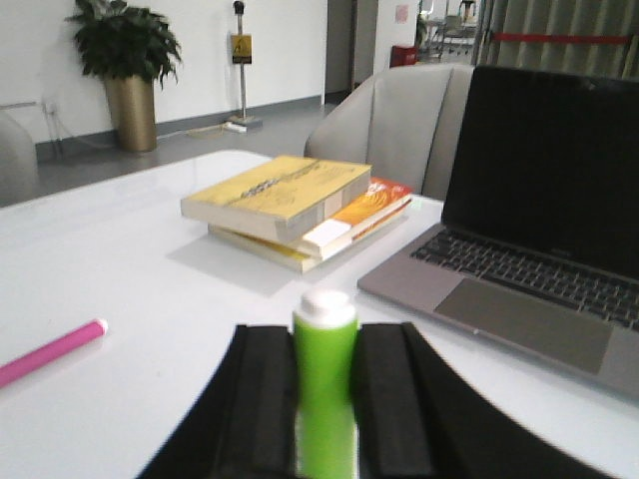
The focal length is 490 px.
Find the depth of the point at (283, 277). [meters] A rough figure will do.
0.52
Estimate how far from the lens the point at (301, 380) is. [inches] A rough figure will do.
4
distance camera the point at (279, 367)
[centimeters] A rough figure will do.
10
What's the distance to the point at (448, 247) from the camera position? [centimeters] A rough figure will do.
58
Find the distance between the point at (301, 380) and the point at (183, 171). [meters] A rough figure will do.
0.77
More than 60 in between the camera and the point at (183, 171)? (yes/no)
No.
